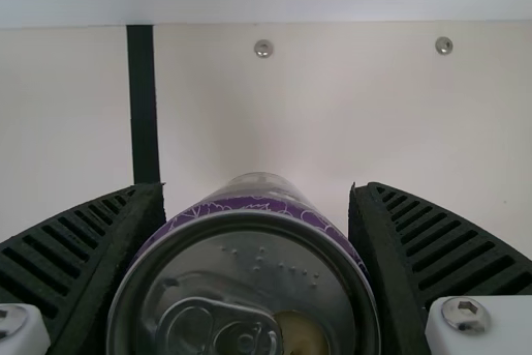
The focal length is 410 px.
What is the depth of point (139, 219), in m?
0.099
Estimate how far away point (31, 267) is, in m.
0.080
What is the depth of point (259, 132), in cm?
29.6
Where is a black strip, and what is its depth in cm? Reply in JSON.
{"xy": [139, 34], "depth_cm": 29.1}
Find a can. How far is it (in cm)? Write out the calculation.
Position in the image: (243, 314)
Edges: (116, 294), (372, 294)
Apparent size = 372 - 116 = 256 px
Physical size ≈ 5.0 cm
Distance = focal length · physical size / apparent size = 410 · 5.0 / 256 = 8.0 cm
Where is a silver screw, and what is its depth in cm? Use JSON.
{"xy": [464, 314], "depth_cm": 6.4}
